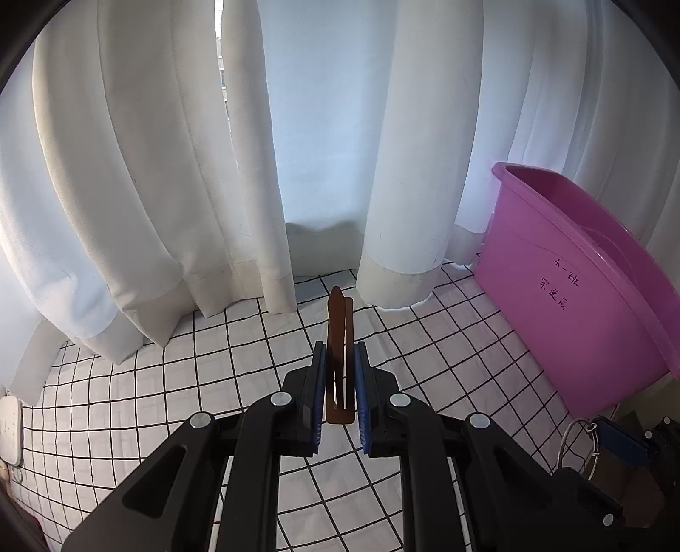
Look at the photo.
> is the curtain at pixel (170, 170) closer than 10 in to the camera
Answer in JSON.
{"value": true}
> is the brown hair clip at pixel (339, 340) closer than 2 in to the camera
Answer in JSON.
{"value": false}
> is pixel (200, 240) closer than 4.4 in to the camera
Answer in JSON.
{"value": false}
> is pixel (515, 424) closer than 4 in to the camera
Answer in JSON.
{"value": false}
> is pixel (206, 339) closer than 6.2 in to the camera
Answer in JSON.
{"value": false}
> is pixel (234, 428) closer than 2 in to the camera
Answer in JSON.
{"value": false}
